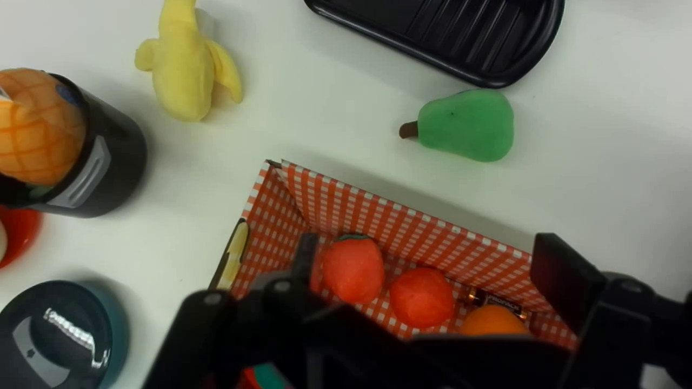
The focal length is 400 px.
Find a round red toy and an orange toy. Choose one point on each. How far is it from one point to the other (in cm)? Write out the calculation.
Round red toy: at (421, 297), depth ≈ 30.0 cm
Orange toy: at (41, 119), depth ≈ 29.0 cm
Gap across the image ≈ 30.9 cm
Depth gap = 30.0 - 29.0 = 1.0 cm
Straight-line distance = √(gap across the image² + depth gap²) = √(30.9² + 1.0²) = 30.9 cm
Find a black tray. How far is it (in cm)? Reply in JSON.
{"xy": [481, 38], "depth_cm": 40.7}
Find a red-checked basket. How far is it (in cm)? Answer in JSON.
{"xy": [301, 201], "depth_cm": 31.5}
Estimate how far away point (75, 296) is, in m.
0.342
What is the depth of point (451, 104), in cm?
34.4
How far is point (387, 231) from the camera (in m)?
0.306
